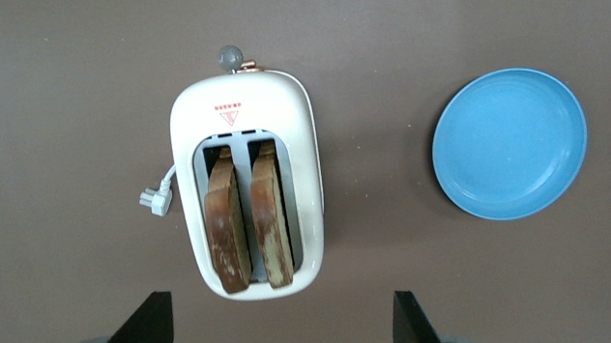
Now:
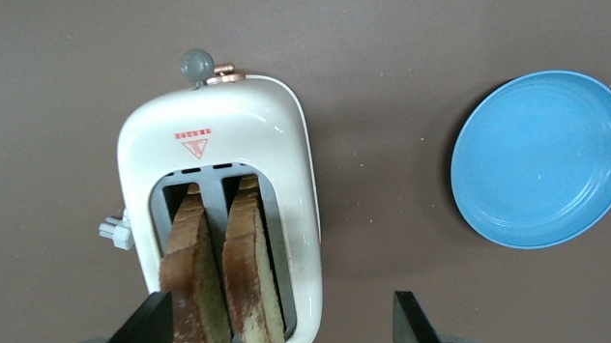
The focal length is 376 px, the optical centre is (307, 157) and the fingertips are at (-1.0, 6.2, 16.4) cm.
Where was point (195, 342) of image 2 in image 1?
[229, 253]
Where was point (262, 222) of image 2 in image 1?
[277, 177]
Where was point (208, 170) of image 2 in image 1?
[237, 135]
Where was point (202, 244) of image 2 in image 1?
[233, 189]
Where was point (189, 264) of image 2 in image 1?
[225, 197]
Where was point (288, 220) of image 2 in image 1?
[297, 175]
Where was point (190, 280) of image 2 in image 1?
[227, 208]
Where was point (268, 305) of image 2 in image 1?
[282, 233]
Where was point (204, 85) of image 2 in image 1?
[235, 73]
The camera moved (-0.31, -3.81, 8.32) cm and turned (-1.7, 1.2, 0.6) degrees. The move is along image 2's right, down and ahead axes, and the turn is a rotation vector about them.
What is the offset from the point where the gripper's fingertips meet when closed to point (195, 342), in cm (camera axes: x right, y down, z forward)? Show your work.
Match in image 1: (229, 253)
Lens distortion: small
With the camera's turn undone = (229, 253) rotated by (1.7, -1.2, -0.6) degrees = (222, 242)
Shift in y = 242 - 342 = -100 px
Pixels from centre = 242 - 157 = 85 px
Depth = (focal length × move down - pixels from centre × move ahead) / shift = (376 × (-3.81) - 85 × 8.32) / (-100) = (-1432.56 - 707.2) / (-100) = -2139.76 / (-100) = 21.4 cm
Right of the camera = (x - centre x) × depth / focal length = (195 - 307) × 21.4 / 376 = -6.4 cm
Down from the camera = (y - centre y) × depth / focal length = (342 - 157) × 21.4 / 376 = 10.5 cm
From the fingertips = (right, down, depth) - fingertips = (-6.4, 10.5, 21.4) - (-1.0, 6.2, 16.4) = (-5.4, 4.3, 5.0) cm
Is that point where the fingertips would close? no
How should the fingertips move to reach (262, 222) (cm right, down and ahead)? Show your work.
Match in image 1: (277, 177)
Lens distortion: small
With the camera's turn undone = (277, 177) rotated by (1.7, -1.2, -0.6) degrees = (269, 166)
Shift in y = 166 - 222 = -56 px
Pixels from centre = 166 - 157 = 9 px
Depth = (focal length × move down - pixels from centre × move ahead) / shift = (376 × (-3.81) - 9 × 8.32) / (-56) = (-1432.56 - 74.88) / (-56) = -1507.44 / (-56) = 26.9 cm
Right of the camera = (x - centre x) × depth / focal length = (262 - 307) × 26.9 / 376 = -3.2 cm
Down from the camera = (y - centre y) × depth / focal length = (222 - 157) × 26.9 / 376 = 4.7 cm
From the fingertips = (right, down, depth) - fingertips = (-3.2, 4.7, 26.9) - (-1.0, 6.2, 16.4) = (-2.2, -1.5, 10.5) cm
Is that point where the fingertips would close? no
